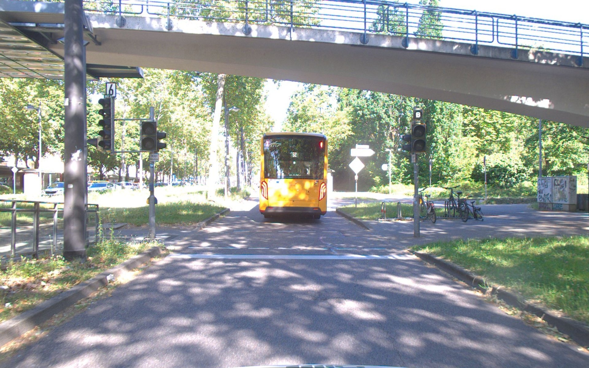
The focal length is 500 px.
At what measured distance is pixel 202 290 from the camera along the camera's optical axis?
7060 mm

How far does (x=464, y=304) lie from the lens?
250 inches

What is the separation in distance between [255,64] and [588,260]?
33.7 feet

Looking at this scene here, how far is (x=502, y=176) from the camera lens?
4688cm

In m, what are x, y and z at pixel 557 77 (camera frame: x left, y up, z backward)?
(-8.46, 3.23, -16.22)

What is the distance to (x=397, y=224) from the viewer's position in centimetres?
1711

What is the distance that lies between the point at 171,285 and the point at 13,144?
6105 centimetres

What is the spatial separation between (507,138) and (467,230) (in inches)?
1805

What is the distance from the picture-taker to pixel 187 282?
764 cm

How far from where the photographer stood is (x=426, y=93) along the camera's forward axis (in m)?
16.5

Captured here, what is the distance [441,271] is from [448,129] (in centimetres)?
4341

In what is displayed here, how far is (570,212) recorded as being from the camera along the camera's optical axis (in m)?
19.6

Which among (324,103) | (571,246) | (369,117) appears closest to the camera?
(571,246)

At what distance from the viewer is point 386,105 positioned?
2152 inches

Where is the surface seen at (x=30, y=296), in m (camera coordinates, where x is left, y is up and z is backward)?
(3.20, -1.32, -5.91)

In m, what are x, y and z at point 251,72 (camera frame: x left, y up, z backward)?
(1.53, 3.28, -15.78)

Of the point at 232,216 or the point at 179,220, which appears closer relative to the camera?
the point at 179,220

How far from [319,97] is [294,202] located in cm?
5060

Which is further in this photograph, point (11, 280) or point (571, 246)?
point (571, 246)

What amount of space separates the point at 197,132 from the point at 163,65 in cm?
6046

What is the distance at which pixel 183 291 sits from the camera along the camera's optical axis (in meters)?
7.01

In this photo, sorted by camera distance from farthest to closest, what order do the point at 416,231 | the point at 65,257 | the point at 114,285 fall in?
the point at 416,231 → the point at 65,257 → the point at 114,285

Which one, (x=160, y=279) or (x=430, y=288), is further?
(x=160, y=279)
